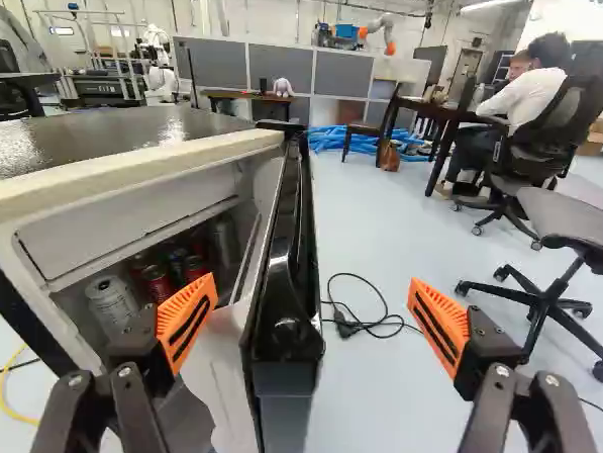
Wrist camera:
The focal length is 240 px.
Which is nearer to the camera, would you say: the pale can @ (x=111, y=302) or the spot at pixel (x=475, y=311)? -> the spot at pixel (x=475, y=311)
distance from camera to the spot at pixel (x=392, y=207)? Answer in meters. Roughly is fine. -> 2.05 m
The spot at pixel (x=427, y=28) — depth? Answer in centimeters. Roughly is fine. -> 688 cm
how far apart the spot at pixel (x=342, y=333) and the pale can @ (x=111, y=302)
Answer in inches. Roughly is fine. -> 33 in
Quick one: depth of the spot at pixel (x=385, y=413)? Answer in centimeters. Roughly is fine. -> 76 cm
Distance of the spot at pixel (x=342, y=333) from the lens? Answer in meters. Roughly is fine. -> 1.00 m
